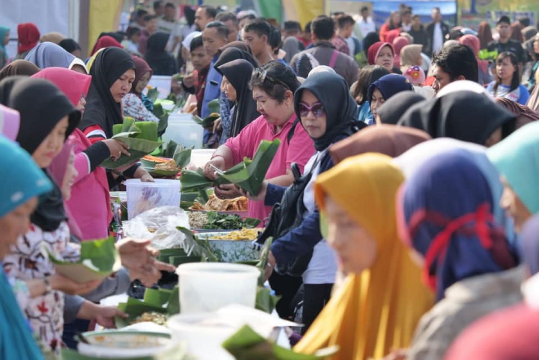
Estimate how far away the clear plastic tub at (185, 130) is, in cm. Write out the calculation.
Endpoints: (162, 135), (203, 135)
Actual size: about 34.4 cm
Size in pixels = 203 - 162 = 41 px
Focal length: about 1400 px
Depth = focal length * actual size / size in pixels = 1400 * 34.4 / 41 = 1174.6 cm
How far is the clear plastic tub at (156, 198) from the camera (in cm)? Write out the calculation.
Endpoints: (126, 199), (180, 199)
Actual size: about 28.8 cm
Size in pixels = 180 - 126 = 54 px
Depth = focal length * actual size / size in pixels = 1400 * 28.8 / 54 = 746.7 cm
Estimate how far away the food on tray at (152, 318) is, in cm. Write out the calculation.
Endpoints: (135, 319), (167, 320)
Actual size: about 11.6 cm
Size in pixels = sqrt((167 - 135)^2 + (320 - 319)^2) = 32 px
Depth = focal length * actual size / size in pixels = 1400 * 11.6 / 32 = 507.5 cm
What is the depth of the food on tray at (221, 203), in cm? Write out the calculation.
Endpoints: (193, 202), (247, 205)
Actual size: about 32.1 cm
Size in pixels = sqrt((247 - 193)^2 + (205 - 202)^2) = 54 px
Depth = focal length * actual size / size in pixels = 1400 * 32.1 / 54 = 832.2 cm
